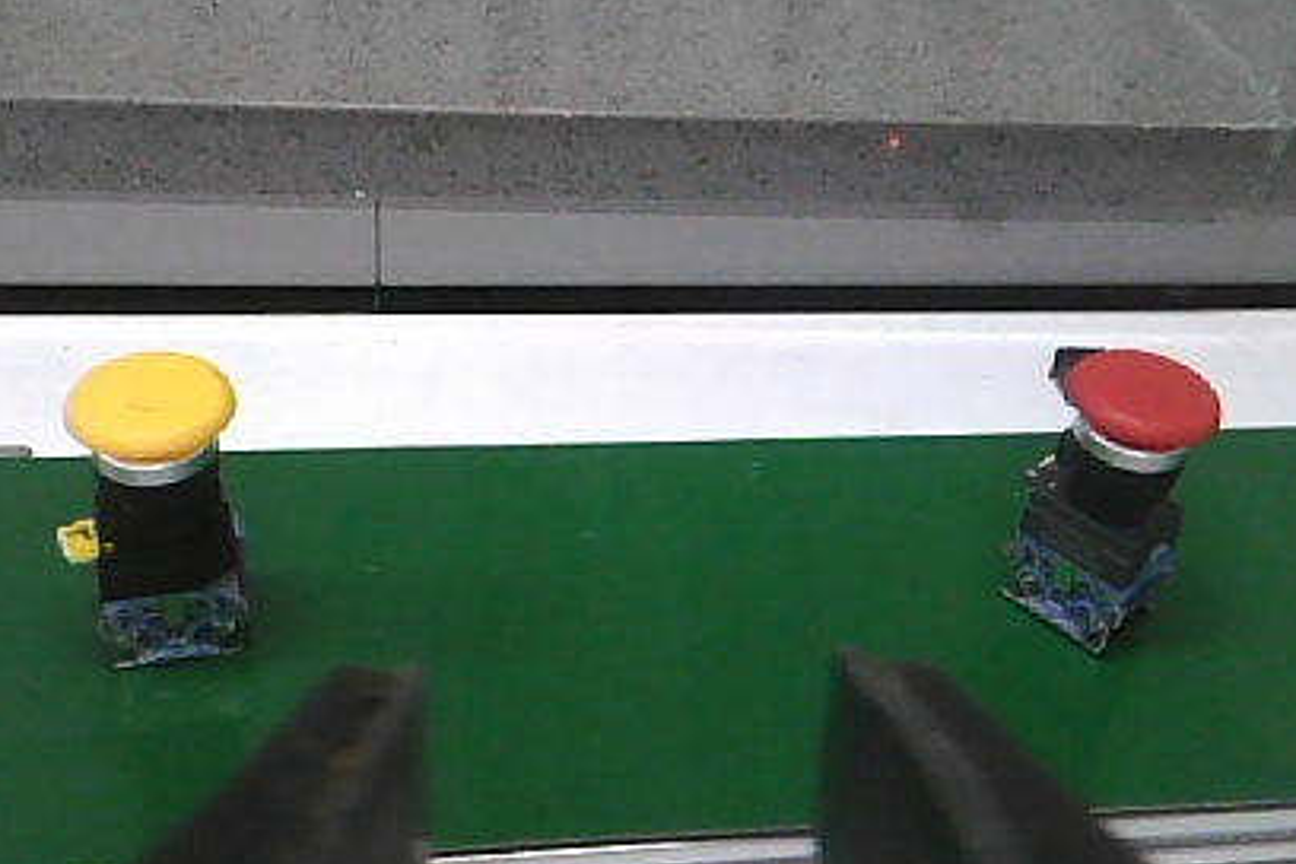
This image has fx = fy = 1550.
width (the yellow button at (150, 408)) - 0.037 metres
the red button at (1145, 401) grasp width - 0.038 metres
viewer distance to the yellow button at (150, 408) - 0.367 metres
the red button at (1145, 401) distance from lens - 0.402 metres
distance the yellow button at (150, 408) to the red button at (1145, 401) - 0.248 metres
